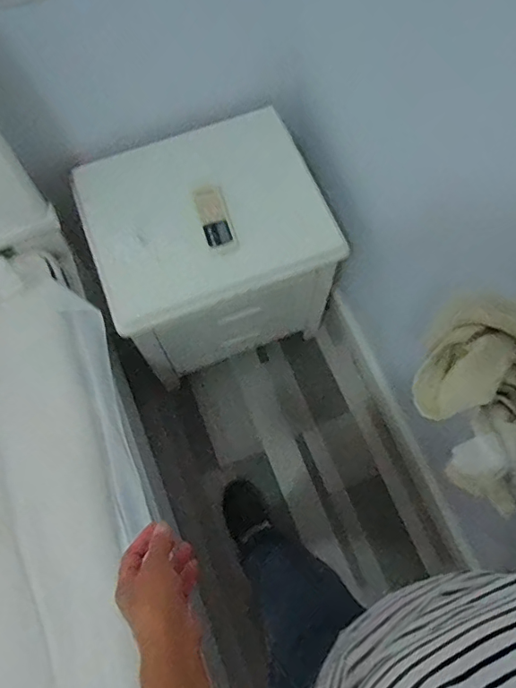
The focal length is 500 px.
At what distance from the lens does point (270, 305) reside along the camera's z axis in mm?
1410

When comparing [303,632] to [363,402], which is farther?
[363,402]

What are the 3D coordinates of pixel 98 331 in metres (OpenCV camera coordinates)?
(-0.289, -0.022, 0.906)

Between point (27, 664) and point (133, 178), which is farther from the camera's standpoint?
point (133, 178)

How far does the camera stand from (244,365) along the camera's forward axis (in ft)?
4.594

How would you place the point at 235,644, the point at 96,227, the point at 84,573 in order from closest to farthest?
1. the point at 84,573
2. the point at 96,227
3. the point at 235,644

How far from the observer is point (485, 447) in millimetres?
420

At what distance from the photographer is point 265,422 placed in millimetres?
1377

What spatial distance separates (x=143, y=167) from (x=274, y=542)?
909mm

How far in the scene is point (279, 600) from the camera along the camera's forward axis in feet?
3.895

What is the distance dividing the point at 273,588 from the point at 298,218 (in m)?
0.857

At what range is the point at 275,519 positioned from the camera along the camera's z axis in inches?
49.51

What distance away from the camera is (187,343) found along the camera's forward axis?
4.082 feet

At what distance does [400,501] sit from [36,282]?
103.5cm

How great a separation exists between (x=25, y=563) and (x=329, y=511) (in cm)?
76.6

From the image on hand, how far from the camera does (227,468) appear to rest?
1328 mm

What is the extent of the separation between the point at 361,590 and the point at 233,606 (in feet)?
1.011

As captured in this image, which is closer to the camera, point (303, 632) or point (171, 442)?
point (303, 632)

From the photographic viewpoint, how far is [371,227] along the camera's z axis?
3.582 feet

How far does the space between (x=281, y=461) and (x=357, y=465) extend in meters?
0.210

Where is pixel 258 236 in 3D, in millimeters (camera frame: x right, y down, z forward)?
(1, -208, 966)

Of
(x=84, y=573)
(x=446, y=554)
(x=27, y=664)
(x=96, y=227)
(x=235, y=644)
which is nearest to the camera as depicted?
(x=27, y=664)

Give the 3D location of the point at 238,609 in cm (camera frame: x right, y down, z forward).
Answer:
(-4.5, 62.0, 117.1)
